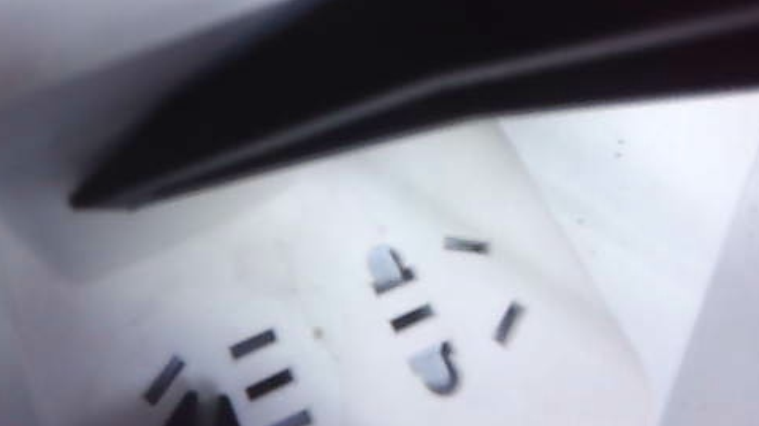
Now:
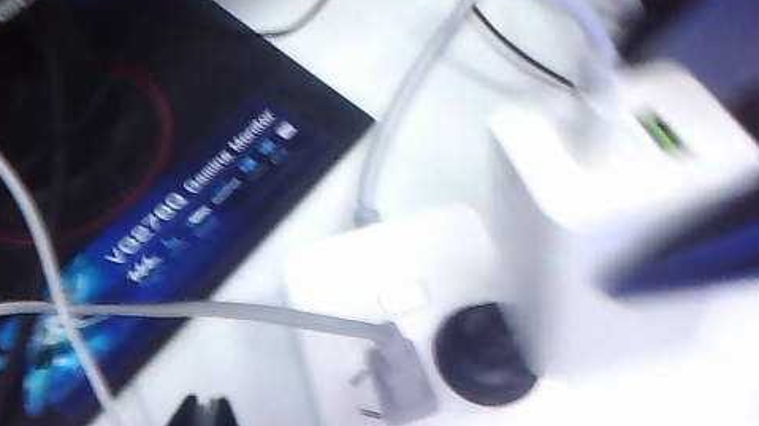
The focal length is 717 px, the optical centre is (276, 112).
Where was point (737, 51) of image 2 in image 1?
out of view
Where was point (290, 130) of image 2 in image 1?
out of view
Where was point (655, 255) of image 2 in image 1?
moved
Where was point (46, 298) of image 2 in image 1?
out of view
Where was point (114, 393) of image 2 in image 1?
out of view
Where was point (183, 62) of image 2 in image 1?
out of view
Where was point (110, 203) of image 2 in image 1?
out of view
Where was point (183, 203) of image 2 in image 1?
out of view
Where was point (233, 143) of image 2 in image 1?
out of view
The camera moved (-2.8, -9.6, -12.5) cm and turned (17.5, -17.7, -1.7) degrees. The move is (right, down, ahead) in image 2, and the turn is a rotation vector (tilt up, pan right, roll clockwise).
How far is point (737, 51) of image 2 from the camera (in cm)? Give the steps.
In image 1: out of view, so can't triangulate
Estimated depth ≈ 15.5 cm
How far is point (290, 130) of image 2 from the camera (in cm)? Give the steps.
In image 1: out of view, so can't triangulate
Estimated depth ≈ 38.3 cm
